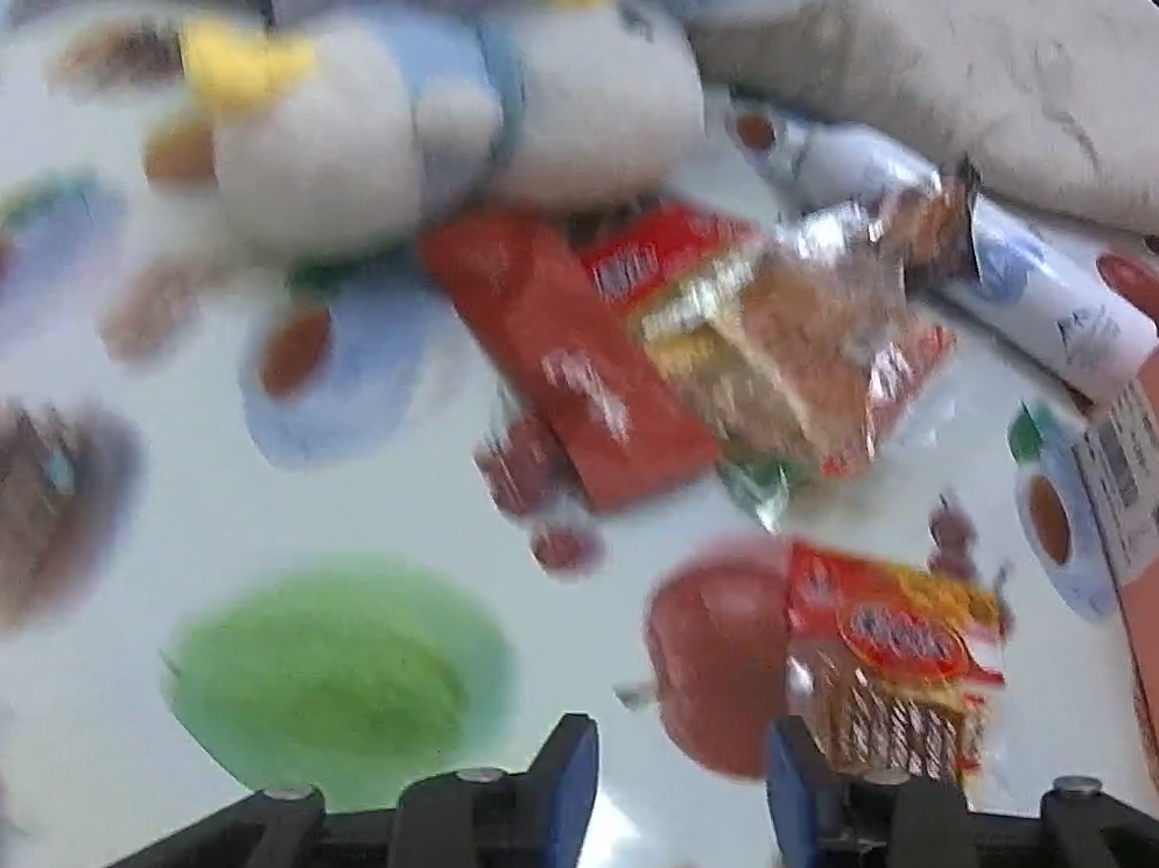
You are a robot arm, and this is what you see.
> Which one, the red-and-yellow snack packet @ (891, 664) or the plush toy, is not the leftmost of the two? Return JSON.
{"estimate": "the red-and-yellow snack packet"}
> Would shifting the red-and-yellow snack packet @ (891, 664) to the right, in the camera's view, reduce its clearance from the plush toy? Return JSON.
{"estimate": "no"}
